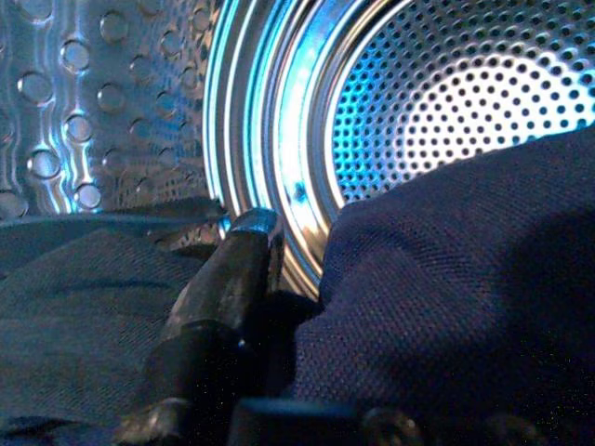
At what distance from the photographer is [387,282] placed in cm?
6.3

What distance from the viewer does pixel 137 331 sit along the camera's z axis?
88 millimetres

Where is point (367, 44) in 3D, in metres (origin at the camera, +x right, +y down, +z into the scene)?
(0.082, -0.204, 0.434)

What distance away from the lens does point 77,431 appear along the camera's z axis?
0.079m

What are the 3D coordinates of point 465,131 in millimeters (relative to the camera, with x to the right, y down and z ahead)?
(183, -96, 408)

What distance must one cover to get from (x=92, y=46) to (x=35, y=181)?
118 mm

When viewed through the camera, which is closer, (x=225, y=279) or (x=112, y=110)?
(x=225, y=279)

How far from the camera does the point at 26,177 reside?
0.290m

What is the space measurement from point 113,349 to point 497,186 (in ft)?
0.283

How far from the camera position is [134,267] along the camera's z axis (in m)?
0.101

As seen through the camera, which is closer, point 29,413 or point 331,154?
point 29,413

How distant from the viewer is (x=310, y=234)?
0.474 meters

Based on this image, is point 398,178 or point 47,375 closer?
point 47,375

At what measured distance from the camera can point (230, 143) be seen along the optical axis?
17.24 inches

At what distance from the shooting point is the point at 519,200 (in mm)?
60

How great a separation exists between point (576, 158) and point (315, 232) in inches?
16.30

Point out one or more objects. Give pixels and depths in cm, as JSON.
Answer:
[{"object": "open washing machine drum", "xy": [437, 101], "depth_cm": 41.6}]

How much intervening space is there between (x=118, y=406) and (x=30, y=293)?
1.86 inches
